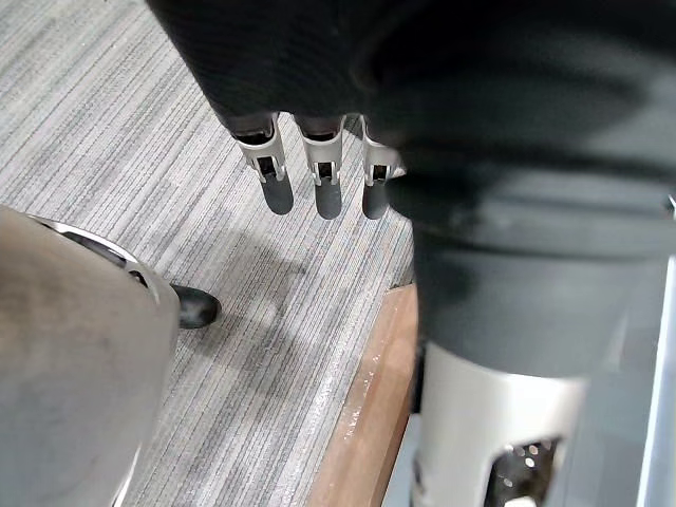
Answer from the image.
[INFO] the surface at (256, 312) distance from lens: 55 cm
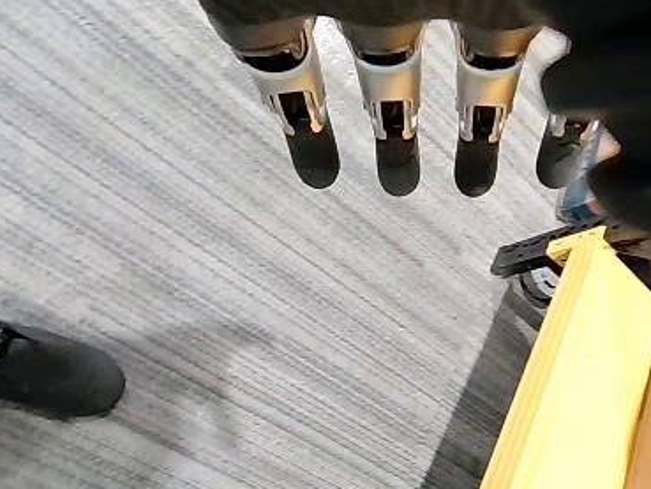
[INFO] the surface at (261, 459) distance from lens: 58 cm
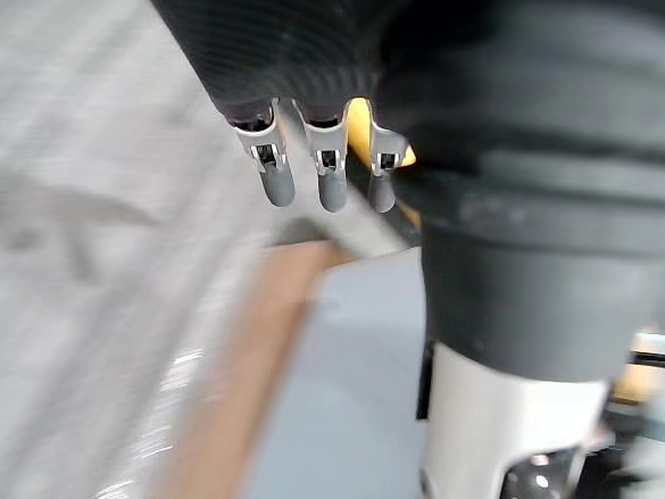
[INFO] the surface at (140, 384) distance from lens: 55 cm
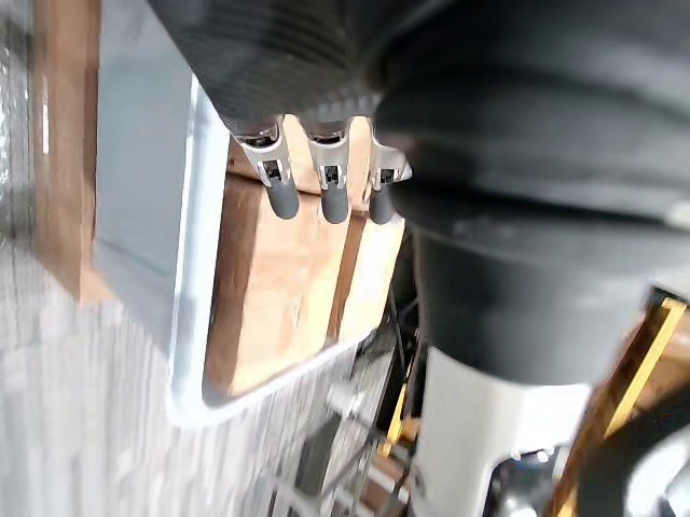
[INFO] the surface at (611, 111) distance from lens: 4 cm
